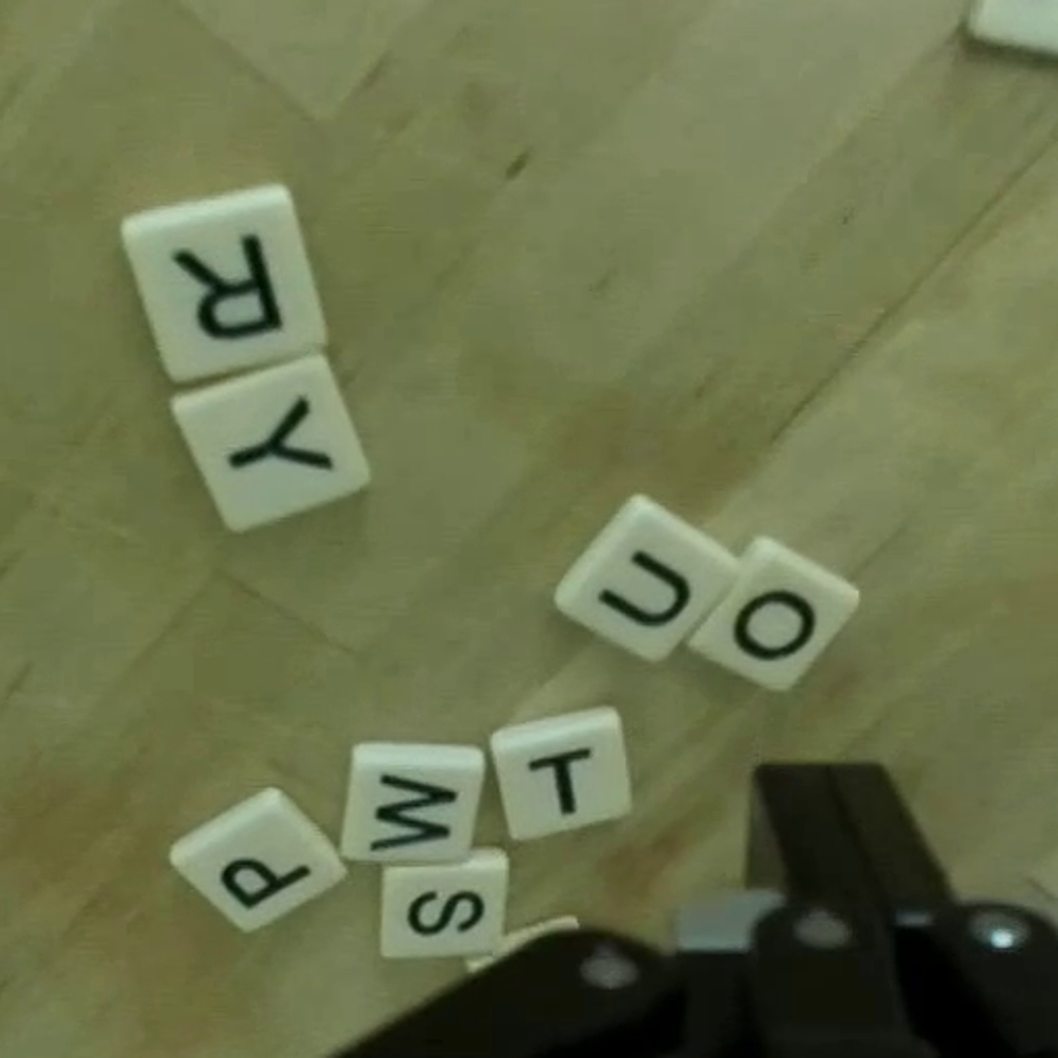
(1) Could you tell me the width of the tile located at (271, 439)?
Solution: 1.9 cm
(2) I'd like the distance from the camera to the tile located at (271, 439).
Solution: 17.9 cm
